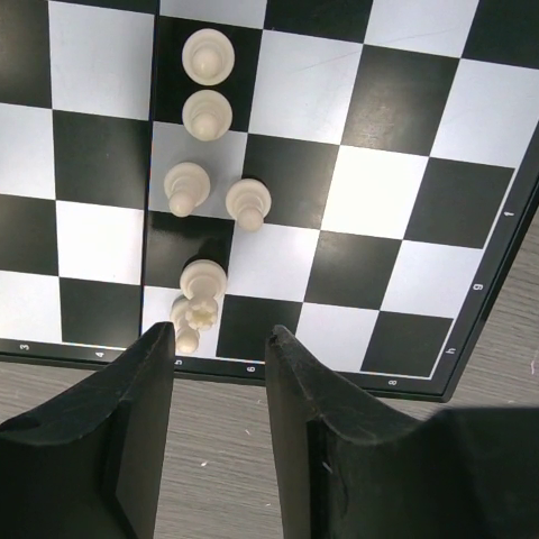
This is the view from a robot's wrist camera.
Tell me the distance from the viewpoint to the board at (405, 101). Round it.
16 centimeters
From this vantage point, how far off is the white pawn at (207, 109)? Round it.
15 centimeters
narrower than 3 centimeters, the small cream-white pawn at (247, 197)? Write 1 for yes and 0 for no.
1
